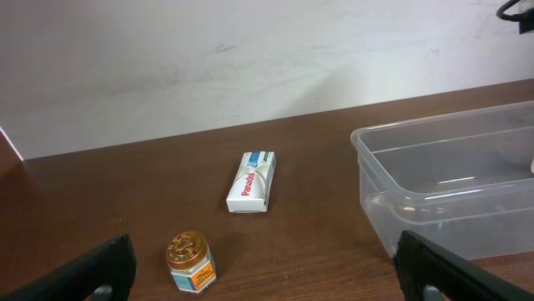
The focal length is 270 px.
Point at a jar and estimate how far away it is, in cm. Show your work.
Location: (189, 259)
Edges: (170, 270), (210, 255)
Size in pixels = sqrt((210 - 170)^2 + (270 - 255)^2) = 43 px
Actual size: about 3.8 cm
Distance = focal length * actual size / size in pixels = 270 * 3.8 / 43 = 23.9 cm
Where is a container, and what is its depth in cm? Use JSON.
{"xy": [447, 178], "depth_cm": 34.9}
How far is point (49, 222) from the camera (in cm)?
40.5
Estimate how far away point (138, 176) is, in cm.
48.7
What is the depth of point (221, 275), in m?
0.286
